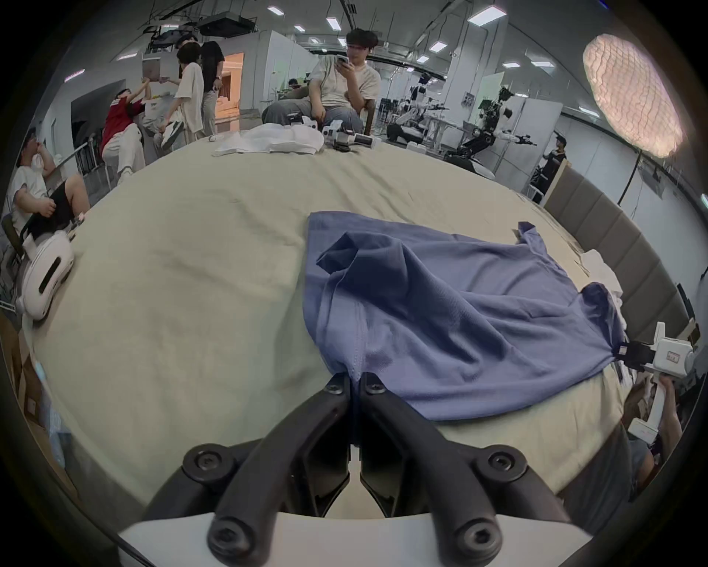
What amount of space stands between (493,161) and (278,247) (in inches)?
162.85

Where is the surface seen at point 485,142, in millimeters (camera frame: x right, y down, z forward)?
(1638, -1773, 1893)

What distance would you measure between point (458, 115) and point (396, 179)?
5.50 metres

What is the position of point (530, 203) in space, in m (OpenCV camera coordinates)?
(0.969, -0.442, 0.831)

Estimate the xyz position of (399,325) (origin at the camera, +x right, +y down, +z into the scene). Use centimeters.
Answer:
(3.8, 3.6, 17.4)

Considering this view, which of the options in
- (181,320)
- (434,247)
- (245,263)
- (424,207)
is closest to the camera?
(181,320)

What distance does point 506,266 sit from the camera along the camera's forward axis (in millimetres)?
293

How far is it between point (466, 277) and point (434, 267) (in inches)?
1.83

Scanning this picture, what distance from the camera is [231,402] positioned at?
0.12 metres

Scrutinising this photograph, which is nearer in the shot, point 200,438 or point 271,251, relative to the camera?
point 200,438

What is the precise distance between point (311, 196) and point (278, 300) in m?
0.21

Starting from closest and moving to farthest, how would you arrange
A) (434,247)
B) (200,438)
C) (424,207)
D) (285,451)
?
1. (285,451)
2. (200,438)
3. (434,247)
4. (424,207)

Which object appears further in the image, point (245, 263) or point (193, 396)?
point (245, 263)

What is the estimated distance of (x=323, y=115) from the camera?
939 mm

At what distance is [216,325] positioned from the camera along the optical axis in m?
0.16

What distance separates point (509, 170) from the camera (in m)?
2.32

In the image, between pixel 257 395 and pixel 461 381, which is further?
pixel 461 381

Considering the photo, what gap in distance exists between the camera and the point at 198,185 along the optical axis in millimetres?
320

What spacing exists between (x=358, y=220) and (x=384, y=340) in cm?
19.0

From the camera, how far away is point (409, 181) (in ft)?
1.58

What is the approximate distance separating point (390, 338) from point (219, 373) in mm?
143

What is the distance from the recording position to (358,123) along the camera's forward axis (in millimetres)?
956

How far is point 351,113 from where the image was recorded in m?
0.94
